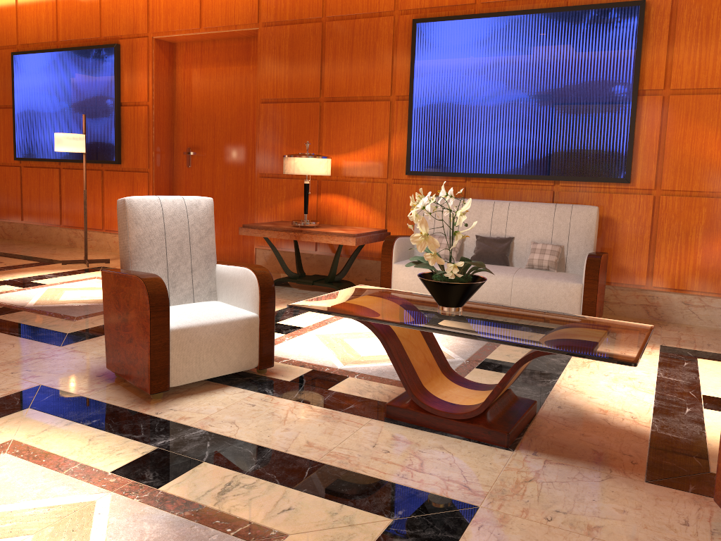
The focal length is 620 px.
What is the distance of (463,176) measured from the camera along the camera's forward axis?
227 inches

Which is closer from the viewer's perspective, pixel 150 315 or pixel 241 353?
pixel 150 315

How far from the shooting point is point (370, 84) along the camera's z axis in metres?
6.16

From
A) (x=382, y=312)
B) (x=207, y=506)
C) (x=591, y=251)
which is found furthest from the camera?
(x=591, y=251)

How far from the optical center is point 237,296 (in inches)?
138

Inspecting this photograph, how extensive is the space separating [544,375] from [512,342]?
1.32 metres

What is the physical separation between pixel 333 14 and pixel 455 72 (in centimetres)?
148

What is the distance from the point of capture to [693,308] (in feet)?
16.7

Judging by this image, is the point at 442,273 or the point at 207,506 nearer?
the point at 207,506

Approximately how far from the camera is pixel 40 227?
8.65 m

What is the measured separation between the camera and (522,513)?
2.13 m

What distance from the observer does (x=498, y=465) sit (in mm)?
2476

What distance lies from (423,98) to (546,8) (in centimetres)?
130

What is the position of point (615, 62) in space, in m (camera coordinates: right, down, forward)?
(2.08, -1.50, 5.10)

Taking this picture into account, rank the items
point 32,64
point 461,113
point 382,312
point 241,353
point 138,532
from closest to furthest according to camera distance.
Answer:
1. point 138,532
2. point 382,312
3. point 241,353
4. point 461,113
5. point 32,64

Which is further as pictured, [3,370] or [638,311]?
[638,311]

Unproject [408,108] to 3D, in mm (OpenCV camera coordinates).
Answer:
(457, -1315, 6005)

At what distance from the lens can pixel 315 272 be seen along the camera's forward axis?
6.69 meters

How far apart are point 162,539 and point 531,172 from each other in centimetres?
442

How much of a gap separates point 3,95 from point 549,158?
751cm

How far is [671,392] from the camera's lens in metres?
3.42

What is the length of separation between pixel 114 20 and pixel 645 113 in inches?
242

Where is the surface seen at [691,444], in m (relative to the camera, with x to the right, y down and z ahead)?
(1.45, 0.88, 2.75)
